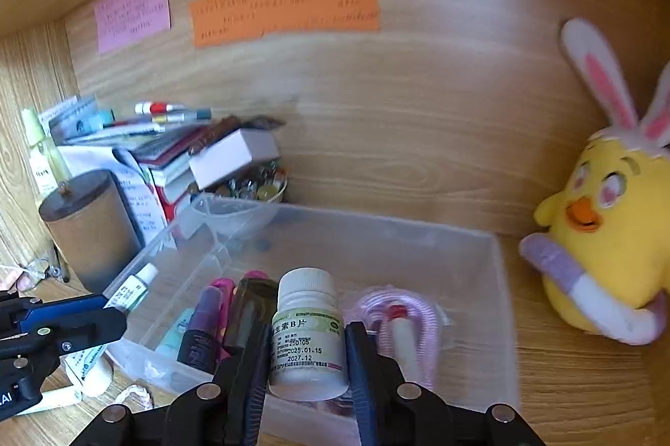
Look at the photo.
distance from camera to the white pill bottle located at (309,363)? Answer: 100 mm.
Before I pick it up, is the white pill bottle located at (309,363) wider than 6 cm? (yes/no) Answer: No.
